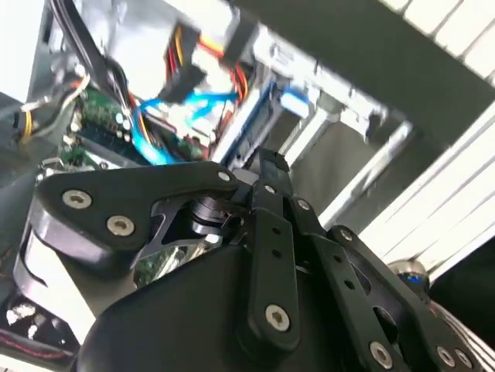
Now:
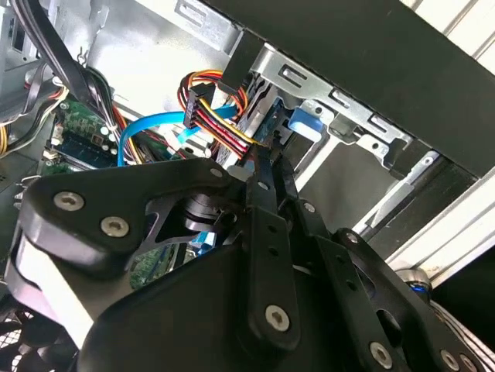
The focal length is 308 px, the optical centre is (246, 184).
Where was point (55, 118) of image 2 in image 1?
[75, 106]
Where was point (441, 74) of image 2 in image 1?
[409, 51]
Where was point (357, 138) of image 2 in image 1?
[340, 114]
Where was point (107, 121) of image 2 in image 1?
[123, 107]
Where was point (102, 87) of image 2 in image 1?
[119, 75]
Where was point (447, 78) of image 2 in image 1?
[415, 55]
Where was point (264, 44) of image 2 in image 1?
[257, 23]
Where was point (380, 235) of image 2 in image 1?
[363, 205]
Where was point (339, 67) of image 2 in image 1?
[321, 44]
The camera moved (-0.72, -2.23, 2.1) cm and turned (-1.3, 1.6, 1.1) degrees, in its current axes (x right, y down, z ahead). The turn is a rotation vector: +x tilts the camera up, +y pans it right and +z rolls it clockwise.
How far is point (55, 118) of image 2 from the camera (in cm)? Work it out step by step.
In image 1: (75, 106)
Lens distortion: small
Without the rotation = (75, 106) rotated by (1.3, -1.6, -1.1) degrees = (61, 101)
Shift in y = 101 - 118 = -17 px
Pixels from centre = 101 - 184 = -83 px
Depth = (focal length × move down - pixels from centre × move ahead) / shift = (308 × (-2.23) - (-83) × 2.1) / (-17) = (-686.84 - (-174.3)) / (-17) = -512.54 / (-17) = 30.1 cm
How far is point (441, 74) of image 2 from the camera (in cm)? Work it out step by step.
In image 1: (409, 51)
Lens distortion: small
Without the rotation = (409, 51) rotated by (1.3, -1.6, -1.1) degrees = (397, 42)
Shift in x = 397 - 441 = -44 px
Pixels from centre = 397 - 246 = 151 px
Depth = (focal length × move right - pixels from centre × move ahead) / shift = (308 × (-0.72) - 151 × 2.1) / (-44) = (-221.76 - 317.1) / (-44) = -538.86 / (-44) = 12.2 cm
